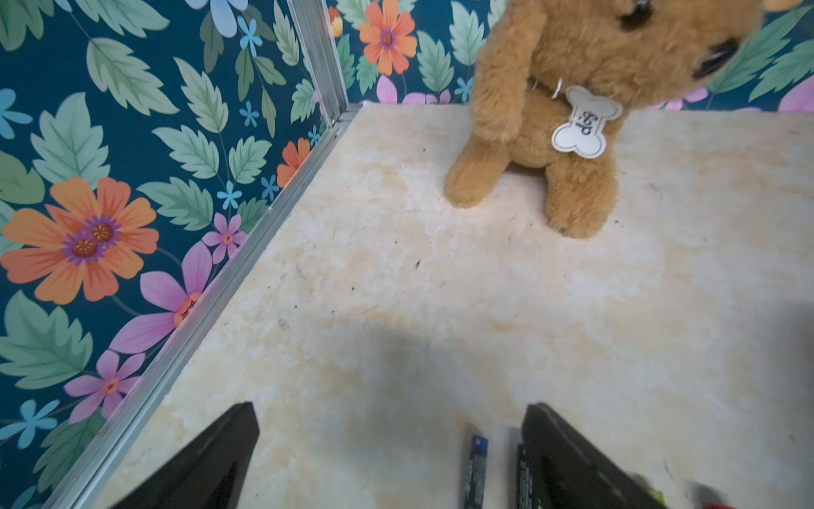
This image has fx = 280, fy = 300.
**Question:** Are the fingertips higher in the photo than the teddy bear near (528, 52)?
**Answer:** No.

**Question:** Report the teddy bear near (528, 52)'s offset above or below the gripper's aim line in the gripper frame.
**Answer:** It's 11.5 centimetres up in the gripper's frame.

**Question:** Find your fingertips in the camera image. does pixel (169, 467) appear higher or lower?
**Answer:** Pixel (169, 467) is lower in the camera image.

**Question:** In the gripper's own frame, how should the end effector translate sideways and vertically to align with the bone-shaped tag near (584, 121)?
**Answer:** Shift 13.9 centimetres right and 7.6 centimetres up.

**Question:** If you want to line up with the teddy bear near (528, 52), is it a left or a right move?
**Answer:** Right for the teddy bear near (528, 52).

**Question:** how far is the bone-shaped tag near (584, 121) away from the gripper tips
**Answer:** approx 23.1 centimetres

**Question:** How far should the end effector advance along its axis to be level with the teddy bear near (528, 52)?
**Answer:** I'd say 15.9 centimetres.

